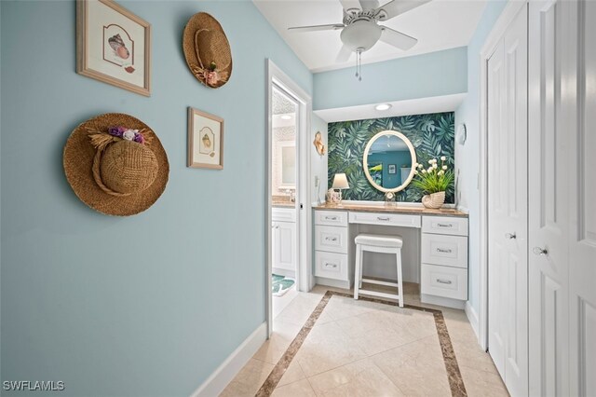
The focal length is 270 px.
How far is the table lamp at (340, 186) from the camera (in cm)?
332.0
